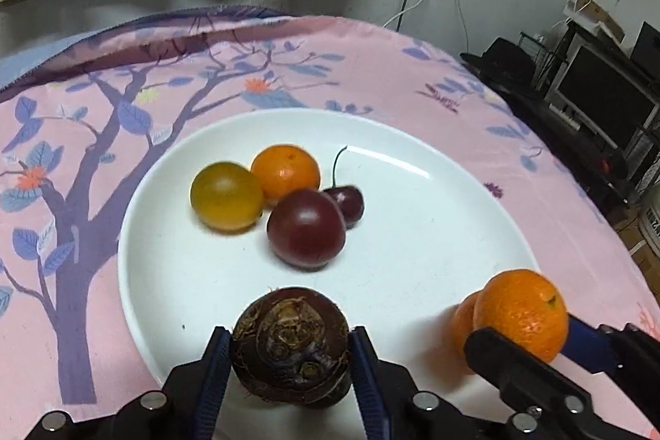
Is the claim 'the mandarin at pixel (522, 312) is not on the left side of the photo' correct? -> yes
In a vertically flipped version of this photo, is the mandarin at pixel (522, 312) on the left or right? -> right
Which side edge of the image is the yellow tomato at pixel (227, 196) not close to, left or right? -> right
